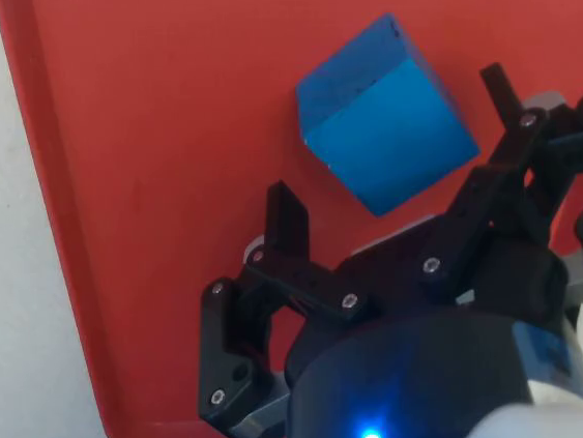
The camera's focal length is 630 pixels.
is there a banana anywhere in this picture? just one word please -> no
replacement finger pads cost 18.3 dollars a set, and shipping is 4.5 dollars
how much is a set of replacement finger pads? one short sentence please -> a set of replacement finger pads costs 18.3 dollars.
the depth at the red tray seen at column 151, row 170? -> roughly 29.1 centimeters
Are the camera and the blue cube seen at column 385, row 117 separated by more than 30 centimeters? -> no
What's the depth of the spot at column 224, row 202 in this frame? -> roughly 30.3 centimeters
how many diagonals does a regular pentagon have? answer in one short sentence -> a regular pentagon has five diagonals.
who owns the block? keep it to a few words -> can't tell from a photo
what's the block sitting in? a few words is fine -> in a red tray
